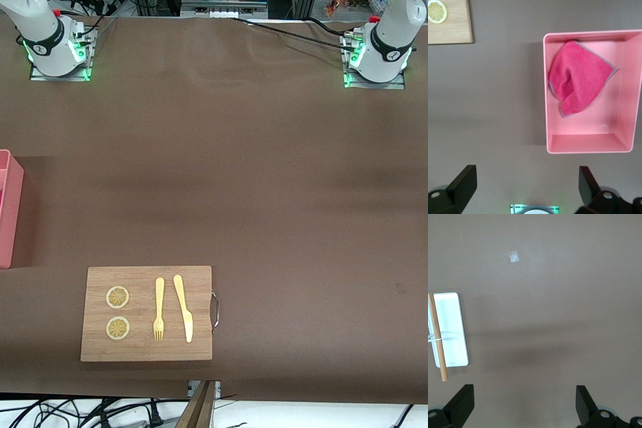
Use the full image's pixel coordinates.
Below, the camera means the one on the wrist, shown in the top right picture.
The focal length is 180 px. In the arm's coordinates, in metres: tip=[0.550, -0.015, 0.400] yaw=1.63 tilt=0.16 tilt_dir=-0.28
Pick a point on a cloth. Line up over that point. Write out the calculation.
Cloth: pixel (578, 79)
Where the gripper would land: (543, 91)
Gap right in the image ≈ 0.103 m
Gap up in the image ≈ 0.043 m
Image right, in the arm's axes = (cos(yaw), sin(yaw)) = (cos(1.63), sin(1.63)) = (-0.059, 0.998)
Image up, in the arm's axes = (-sin(yaw), cos(yaw)) = (-0.998, -0.059)
Move = gap right × image right + gap up × image up = 0.103 × (-0.059, 0.998) + 0.043 × (-0.998, -0.059) = (-0.049, 0.100) m
New position = tip + move = (0.550, -0.015) + (-0.049, 0.100) = (0.501, 0.085) m
Distance to move = √((-0.049)² + 0.100²) = 0.111 m
Lined up before the move (within 0.02 m)? 0.111 ≥ 0.02, so no
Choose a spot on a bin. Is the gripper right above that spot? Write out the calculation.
Bin: pixel (594, 142)
Where the gripper would land: (543, 91)
Gap right in the image ≈ 0.155 m
Gap up in the image ≈ -0.148 m
Image right, in the arm's axes = (cos(yaw), sin(yaw)) = (cos(1.63), sin(1.63)) = (-0.059, 0.998)
Image up, in the arm's axes = (-sin(yaw), cos(yaw)) = (-0.998, -0.059)
Move = gap right × image right + gap up × image up = 0.155 × (-0.059, 0.998) + (-0.148) × (-0.998, -0.059) = (0.139, 0.163) m
New position = tip + move = (0.550, -0.015) + (0.139, 0.163) = (0.689, 0.148) m
Distance to move = √(0.139² + 0.163²) = 0.214 m
Lined up (within 0.02 m)? 0.214 ≥ 0.02, so no
